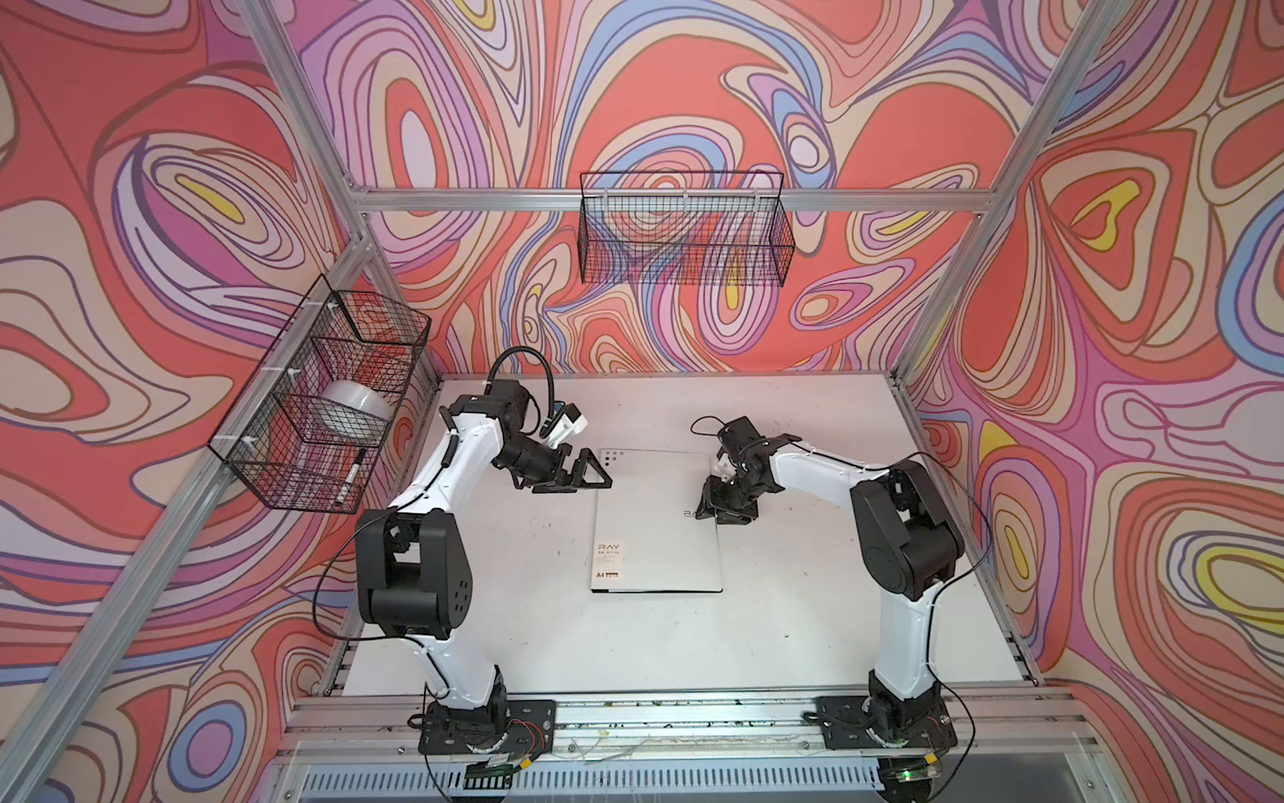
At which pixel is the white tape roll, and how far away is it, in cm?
(369, 403), 75.0 cm
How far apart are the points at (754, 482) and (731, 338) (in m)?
0.518
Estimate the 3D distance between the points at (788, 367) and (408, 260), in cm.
92.0
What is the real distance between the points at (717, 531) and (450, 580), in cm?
58.1
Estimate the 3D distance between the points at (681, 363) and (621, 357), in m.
0.155
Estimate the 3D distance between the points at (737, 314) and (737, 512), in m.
0.502
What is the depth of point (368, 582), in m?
0.478
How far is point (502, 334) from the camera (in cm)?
118.6
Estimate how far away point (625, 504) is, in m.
0.984
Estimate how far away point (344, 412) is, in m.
0.712
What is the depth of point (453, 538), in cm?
48.5
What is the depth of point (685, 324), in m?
1.188
